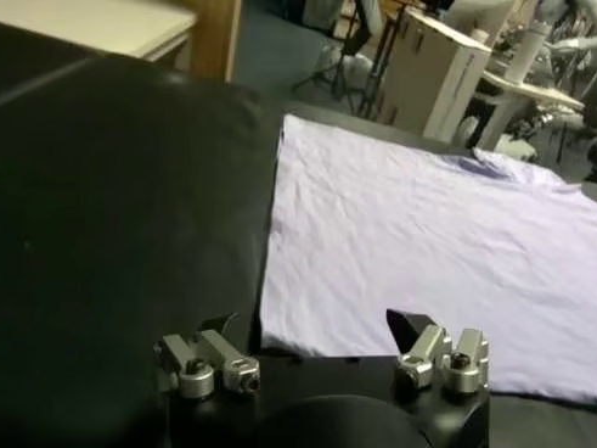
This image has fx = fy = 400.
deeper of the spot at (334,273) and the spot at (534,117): spot at (534,117)
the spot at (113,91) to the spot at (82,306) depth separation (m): 0.27
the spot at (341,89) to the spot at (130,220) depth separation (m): 3.24
